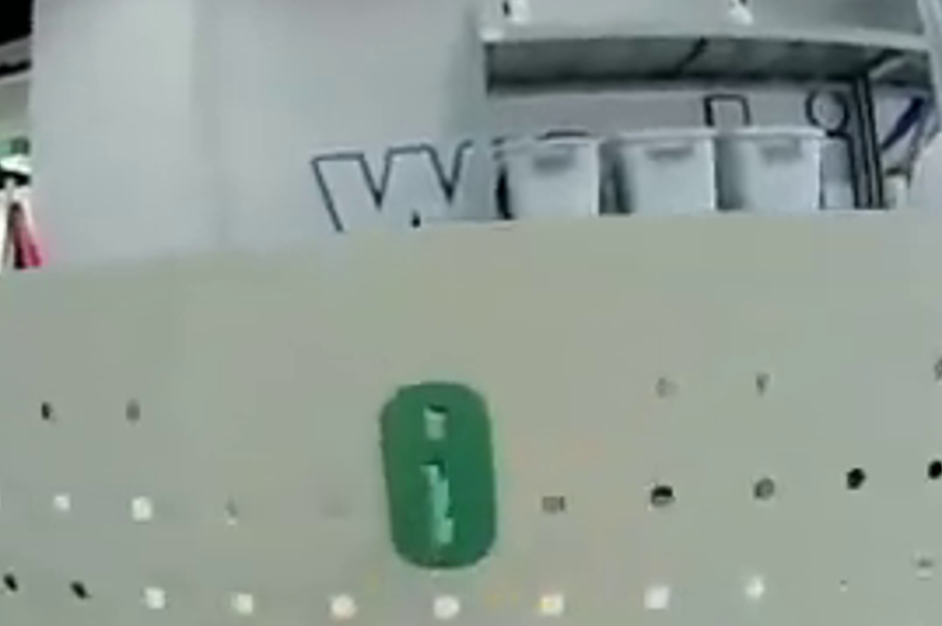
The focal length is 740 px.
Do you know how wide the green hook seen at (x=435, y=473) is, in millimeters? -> 25 millimeters or so.
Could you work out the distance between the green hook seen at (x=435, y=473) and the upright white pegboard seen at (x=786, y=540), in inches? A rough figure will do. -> ~3 inches
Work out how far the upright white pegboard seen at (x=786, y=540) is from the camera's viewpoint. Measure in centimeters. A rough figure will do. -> Somewhere near 16 centimeters.
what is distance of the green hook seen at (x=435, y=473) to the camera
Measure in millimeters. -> 170 millimeters, roughly.
